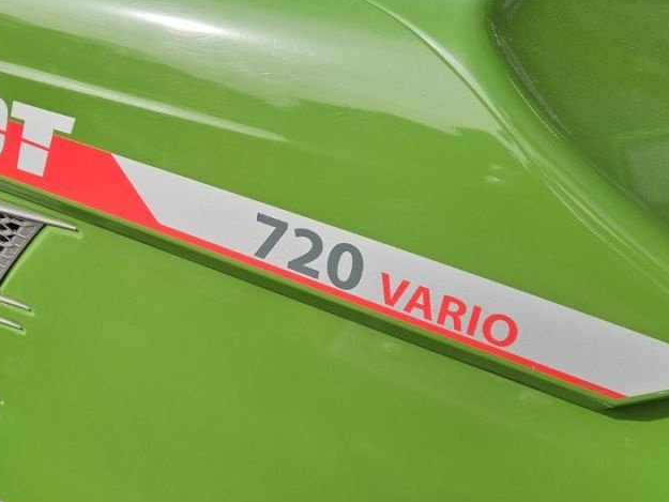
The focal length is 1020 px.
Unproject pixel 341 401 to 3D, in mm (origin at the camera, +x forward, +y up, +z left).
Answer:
(1030, -152, -6)

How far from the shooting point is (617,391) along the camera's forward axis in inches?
36.0

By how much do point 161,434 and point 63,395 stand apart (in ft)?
0.46

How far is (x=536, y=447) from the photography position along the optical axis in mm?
975

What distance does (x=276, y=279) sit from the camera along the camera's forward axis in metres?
1.00

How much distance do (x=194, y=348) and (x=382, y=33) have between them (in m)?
0.38

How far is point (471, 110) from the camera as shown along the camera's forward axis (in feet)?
2.91

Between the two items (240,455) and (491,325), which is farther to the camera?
(240,455)

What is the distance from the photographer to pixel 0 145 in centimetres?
108

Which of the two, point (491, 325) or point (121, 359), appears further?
point (121, 359)

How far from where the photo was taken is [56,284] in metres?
1.13

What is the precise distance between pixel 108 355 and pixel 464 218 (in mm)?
449

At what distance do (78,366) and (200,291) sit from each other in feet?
0.69

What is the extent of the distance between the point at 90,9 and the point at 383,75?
32cm

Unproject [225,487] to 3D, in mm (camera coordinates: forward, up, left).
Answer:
(1129, -264, 122)

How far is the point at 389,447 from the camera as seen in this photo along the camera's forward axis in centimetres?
103

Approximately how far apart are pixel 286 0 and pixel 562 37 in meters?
0.26

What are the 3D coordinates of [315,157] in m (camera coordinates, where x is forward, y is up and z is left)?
(0.94, 0.08, 0.02)

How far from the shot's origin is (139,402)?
1133 millimetres

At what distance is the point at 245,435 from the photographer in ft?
3.57
